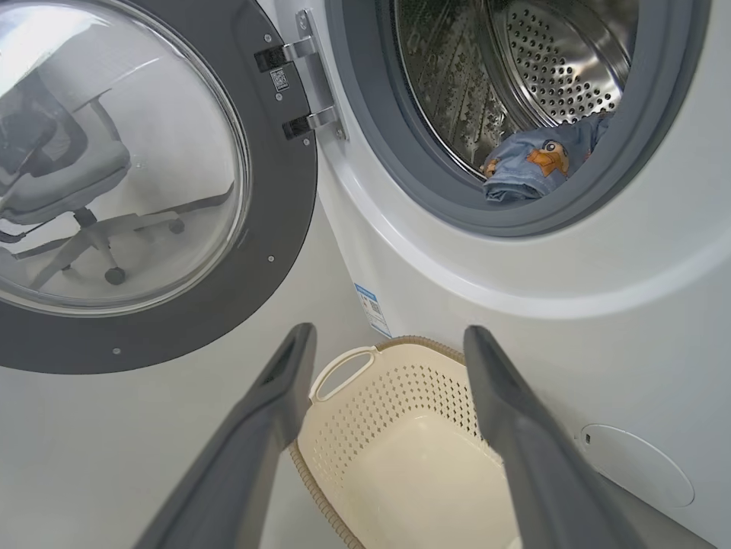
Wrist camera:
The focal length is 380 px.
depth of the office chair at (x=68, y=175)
Roughly 36.4 cm.
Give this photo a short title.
Unloading the washing machine
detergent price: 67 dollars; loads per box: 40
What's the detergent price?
The detergent price is 67 dollars.
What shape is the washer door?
The washer door is round.
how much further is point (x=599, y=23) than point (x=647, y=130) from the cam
It's 24.8 cm deeper.
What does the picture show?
A gripper is positioned over a cream laundry basket in front of an open front-loading washing machine with blue fabric inside.
